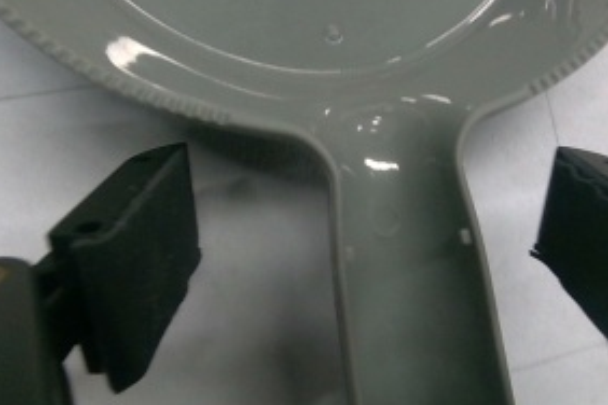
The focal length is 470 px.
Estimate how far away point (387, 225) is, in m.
0.099
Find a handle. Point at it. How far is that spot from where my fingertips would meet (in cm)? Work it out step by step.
Where the fingertips would meet: at (361, 197), depth ≈ 10.8 cm
Handle: at (427, 373), depth ≈ 8.8 cm
Forward = object depth - fingertip depth = 8.8 - 10.8 = -2.0 cm
Right of the fingertips ≈ 1.2 cm
Down from the fingertips ≈ 3.4 cm
Total distance = √(forward² + right² + down²) = √((-2.0)² + 1.2² + 3.4²) = 4.1 cm
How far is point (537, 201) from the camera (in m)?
0.128
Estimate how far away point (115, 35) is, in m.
0.097
